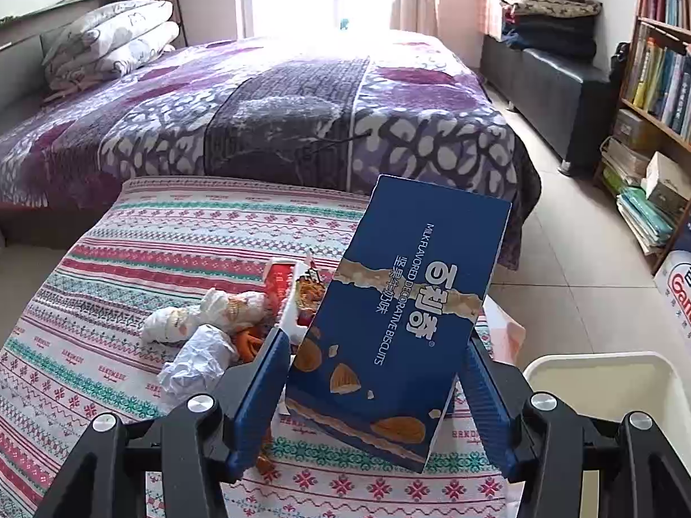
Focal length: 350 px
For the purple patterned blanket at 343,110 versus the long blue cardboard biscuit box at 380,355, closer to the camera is the long blue cardboard biscuit box.
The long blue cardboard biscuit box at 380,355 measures 5.1cm across.
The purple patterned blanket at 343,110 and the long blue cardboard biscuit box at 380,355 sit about 50.8cm from each other.
